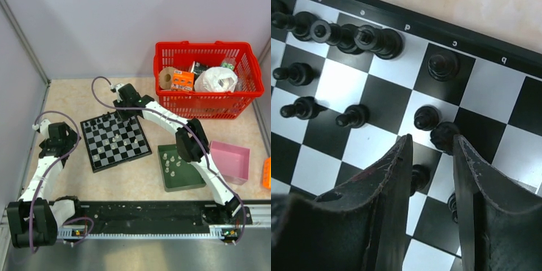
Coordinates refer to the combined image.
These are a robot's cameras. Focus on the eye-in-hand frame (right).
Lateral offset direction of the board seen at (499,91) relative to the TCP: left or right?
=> right
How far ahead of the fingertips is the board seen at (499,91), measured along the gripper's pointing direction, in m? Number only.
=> 0.038
